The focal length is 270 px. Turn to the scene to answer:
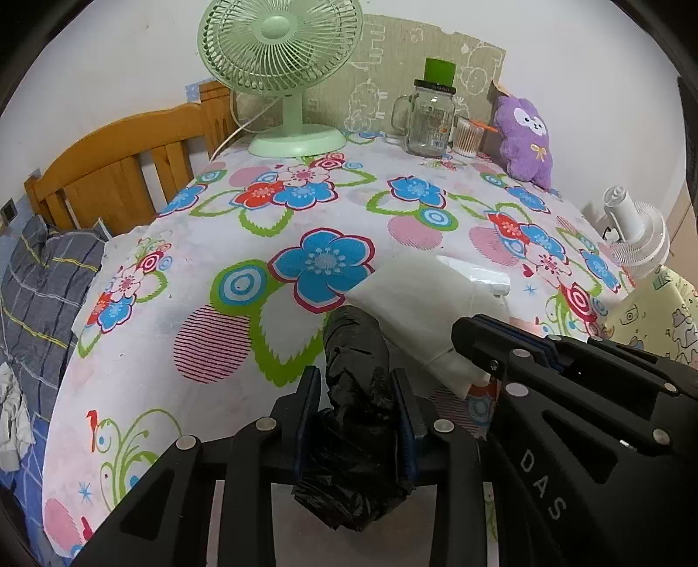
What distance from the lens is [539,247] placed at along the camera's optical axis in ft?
0.839

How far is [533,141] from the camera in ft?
1.198

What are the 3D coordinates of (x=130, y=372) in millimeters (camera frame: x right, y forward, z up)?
(-151, 133, -46)

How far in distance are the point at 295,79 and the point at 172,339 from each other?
13.44 inches

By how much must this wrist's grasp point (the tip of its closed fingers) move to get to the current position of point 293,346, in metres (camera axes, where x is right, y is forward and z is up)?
(-0.035, 0.030, 0.010)

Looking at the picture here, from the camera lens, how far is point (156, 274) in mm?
191

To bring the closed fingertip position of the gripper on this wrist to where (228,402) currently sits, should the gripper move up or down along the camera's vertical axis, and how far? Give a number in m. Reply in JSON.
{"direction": "down", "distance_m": 0.020}

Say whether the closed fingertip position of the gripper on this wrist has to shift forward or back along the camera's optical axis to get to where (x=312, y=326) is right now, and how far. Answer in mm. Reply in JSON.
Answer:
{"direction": "forward", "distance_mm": 40}

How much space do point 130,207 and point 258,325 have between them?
727mm

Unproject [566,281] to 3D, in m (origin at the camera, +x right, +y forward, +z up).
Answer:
(0.233, 0.223, 0.026)

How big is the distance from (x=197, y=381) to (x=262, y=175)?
283mm

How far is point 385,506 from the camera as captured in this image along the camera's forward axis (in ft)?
0.251

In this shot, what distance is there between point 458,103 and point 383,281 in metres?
0.556

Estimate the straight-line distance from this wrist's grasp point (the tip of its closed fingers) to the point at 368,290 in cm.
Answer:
4.4

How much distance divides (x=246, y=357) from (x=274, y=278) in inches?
2.64

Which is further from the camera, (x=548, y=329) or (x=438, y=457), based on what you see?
(x=548, y=329)

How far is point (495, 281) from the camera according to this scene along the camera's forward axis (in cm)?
17.4

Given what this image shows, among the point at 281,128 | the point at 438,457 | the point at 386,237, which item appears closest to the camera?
the point at 438,457

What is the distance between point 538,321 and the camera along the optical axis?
184 mm

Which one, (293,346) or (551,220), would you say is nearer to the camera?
(293,346)

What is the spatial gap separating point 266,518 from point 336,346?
0.075 meters

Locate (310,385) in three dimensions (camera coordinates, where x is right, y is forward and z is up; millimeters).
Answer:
(-16, 98, -30)

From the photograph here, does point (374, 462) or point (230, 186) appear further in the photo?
point (230, 186)

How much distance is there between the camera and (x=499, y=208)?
12.12 inches

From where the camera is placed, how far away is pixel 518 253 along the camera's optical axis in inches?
9.59

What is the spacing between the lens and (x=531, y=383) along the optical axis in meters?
0.072

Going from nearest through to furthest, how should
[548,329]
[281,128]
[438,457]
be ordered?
1. [438,457]
2. [548,329]
3. [281,128]
